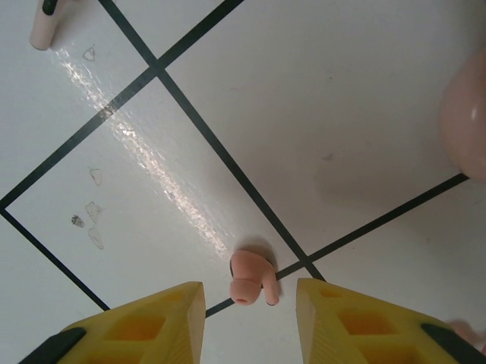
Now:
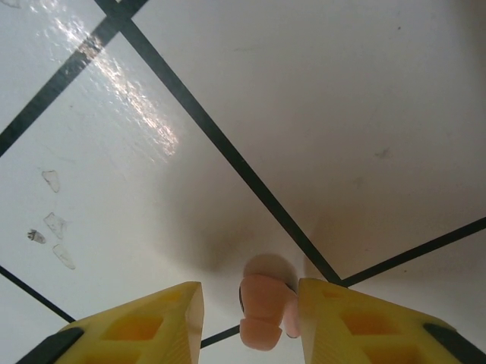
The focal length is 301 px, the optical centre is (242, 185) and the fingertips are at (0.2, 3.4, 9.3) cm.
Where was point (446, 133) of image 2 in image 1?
[367, 142]
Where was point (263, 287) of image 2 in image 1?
[249, 260]
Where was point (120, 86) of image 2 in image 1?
[153, 110]
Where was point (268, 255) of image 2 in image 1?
[253, 236]
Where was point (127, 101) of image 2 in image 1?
[157, 121]
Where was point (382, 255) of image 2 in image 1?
[336, 235]
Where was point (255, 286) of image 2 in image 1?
[242, 260]
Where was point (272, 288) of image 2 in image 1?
[255, 261]
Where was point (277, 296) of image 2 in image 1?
[259, 267]
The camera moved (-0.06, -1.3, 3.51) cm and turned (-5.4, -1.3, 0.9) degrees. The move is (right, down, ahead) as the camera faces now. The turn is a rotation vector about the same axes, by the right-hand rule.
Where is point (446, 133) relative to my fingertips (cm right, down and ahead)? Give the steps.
Match in image 1: (367, 142)
Lens distortion: small
With the camera's turn undone = (367, 142) rotated by (5.4, 1.3, -0.9) degrees = (377, 110)
Disparity in x = 377 - 446 = -69 px
Pixels from centre = 377 - 242 = 135 px
Depth = (focal length × move right - pixels from centre × move ahead) / disparity = (301 × (-0.06) - 135 × 3.51) / (-69) = (-18.06 - 473.85) / (-69) = -491.91 / (-69) = 7.1 cm
Right of the camera = (x - centre x) × depth / focal length = (446 - 242) × 7.1 / 301 = 4.8 cm
Down from the camera = (y - centre y) × depth / focal length = (133 - 185) × 7.1 / 301 = -1.2 cm
From the fingertips = (right, down, depth) - fingertips = (4.8, -1.2, 7.1) - (0.2, 3.4, 9.3) = (4.6, -4.6, -2.2) cm
Would the fingertips close on that exact spot? no
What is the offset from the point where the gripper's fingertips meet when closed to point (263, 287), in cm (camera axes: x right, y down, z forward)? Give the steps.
Match in image 1: (249, 260)
Lens distortion: small
With the camera's turn undone = (249, 260) rotated by (5.4, 1.3, -0.9) degrees = (257, 230)
Disparity in y = 230 - 287 = -57 px
Pixels from centre = 230 - 185 = 45 px
Depth = (focal length × move down - pixels from centre × move ahead) / disparity = (301 × (-1.3) - 45 × 3.51) / (-57) = (-391.3 - 157.95) / (-57) = -549.25 / (-57) = 9.6 cm
Right of the camera = (x - centre x) × depth / focal length = (263 - 242) × 9.6 / 301 = 0.7 cm
Down from the camera = (y - centre y) × depth / focal length = (287 - 185) × 9.6 / 301 = 3.3 cm
From the fingertips = (right, down, depth) - fingertips = (0.7, 3.3, 9.6) - (0.2, 3.4, 9.3) = (0.5, -0.1, 0.3) cm
Would the fingertips close on that exact spot? yes
